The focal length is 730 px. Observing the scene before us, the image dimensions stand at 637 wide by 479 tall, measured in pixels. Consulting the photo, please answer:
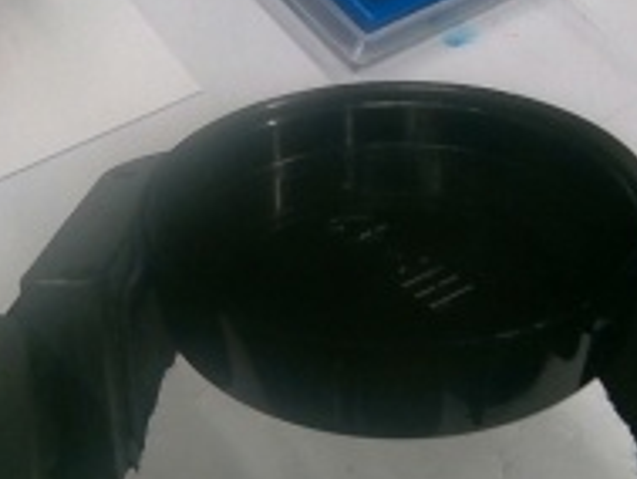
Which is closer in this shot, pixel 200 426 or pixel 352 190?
pixel 352 190

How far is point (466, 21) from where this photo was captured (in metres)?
0.221

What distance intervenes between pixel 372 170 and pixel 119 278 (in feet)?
0.171

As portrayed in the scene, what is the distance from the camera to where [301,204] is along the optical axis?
11.4 centimetres

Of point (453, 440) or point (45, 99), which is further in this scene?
point (45, 99)

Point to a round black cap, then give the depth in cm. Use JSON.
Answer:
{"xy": [396, 247], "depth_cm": 10.6}

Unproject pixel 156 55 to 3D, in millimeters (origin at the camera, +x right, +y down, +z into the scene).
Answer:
(-43, -48, 189)

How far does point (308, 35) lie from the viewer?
0.204 metres

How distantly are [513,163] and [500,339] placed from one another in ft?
0.149

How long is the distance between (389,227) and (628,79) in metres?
0.149

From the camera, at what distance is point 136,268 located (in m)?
0.083

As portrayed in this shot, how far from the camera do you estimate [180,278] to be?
0.083 metres

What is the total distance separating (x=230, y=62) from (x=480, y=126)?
3.83 inches

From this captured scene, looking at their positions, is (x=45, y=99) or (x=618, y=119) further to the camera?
(x=618, y=119)

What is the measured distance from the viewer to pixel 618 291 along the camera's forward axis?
8.3 centimetres

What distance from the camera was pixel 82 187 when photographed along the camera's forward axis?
0.542ft

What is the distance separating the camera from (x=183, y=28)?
19.6cm

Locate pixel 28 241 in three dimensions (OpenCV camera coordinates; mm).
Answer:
(-62, 0, 156)
